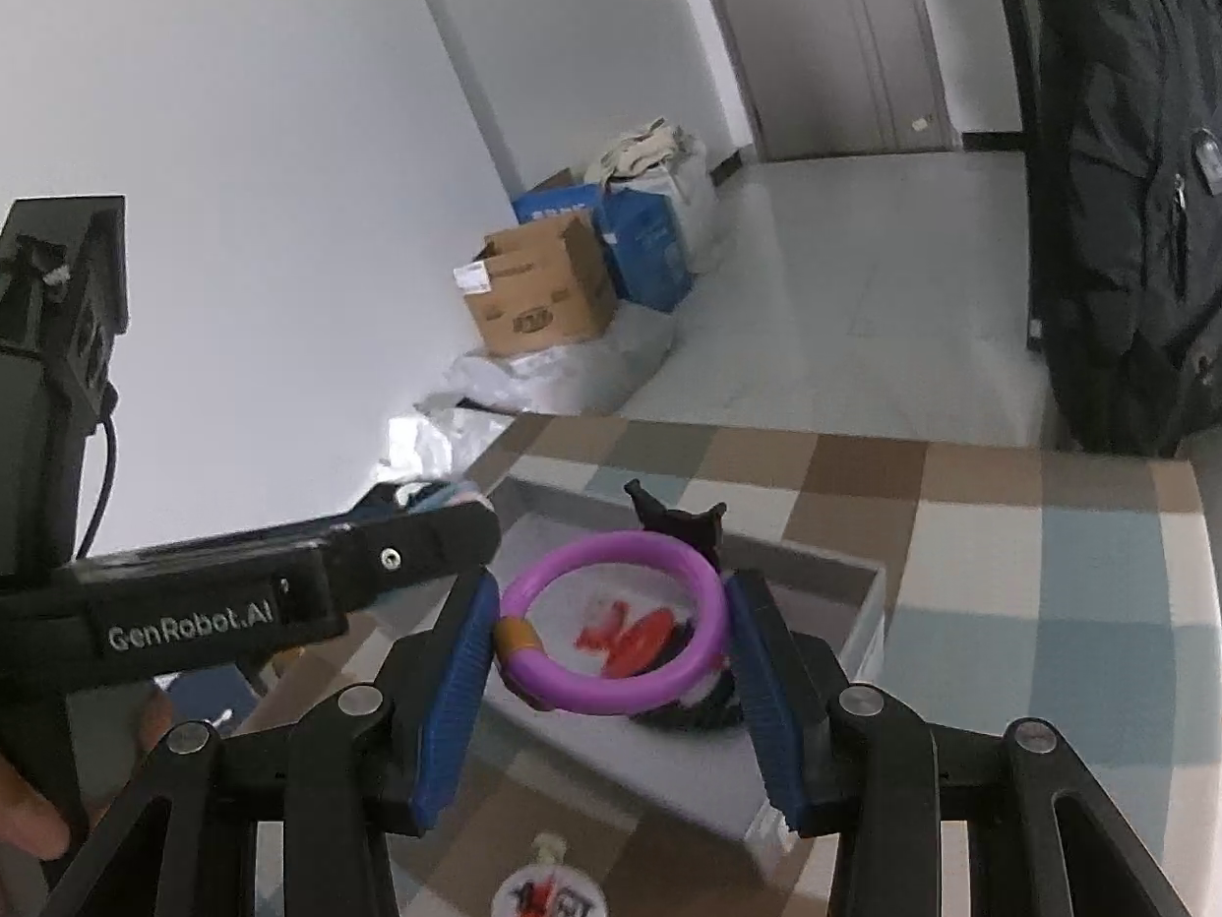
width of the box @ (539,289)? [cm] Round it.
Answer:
about 29 centimetres
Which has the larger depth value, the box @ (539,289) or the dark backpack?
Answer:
the box
